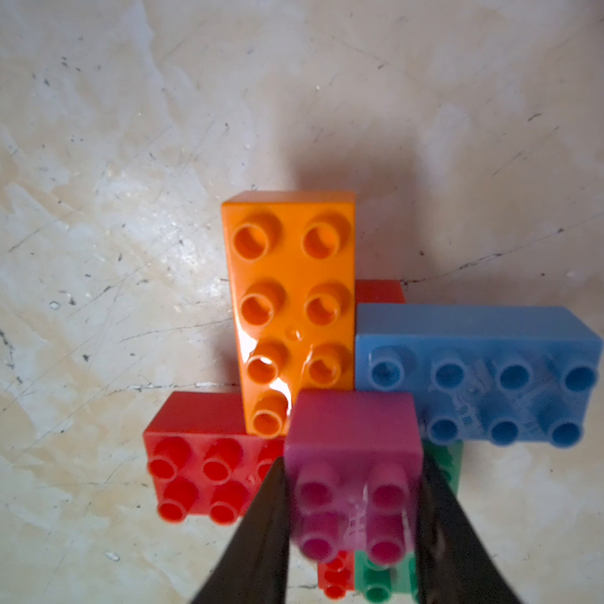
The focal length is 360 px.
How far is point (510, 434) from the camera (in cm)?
9.7
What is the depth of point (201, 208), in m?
0.121
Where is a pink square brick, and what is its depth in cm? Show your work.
Position in the image: (353, 449)
Edge pixels: (288, 475), (419, 480)
Apparent size = √((419 − 288)² + (480 − 475)²) = 131 px
Real size ≈ 2.8 cm
Depth = focal length × real size / apparent size = 360 × 2.8 / 131 = 7.7 cm
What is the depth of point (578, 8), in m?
0.098
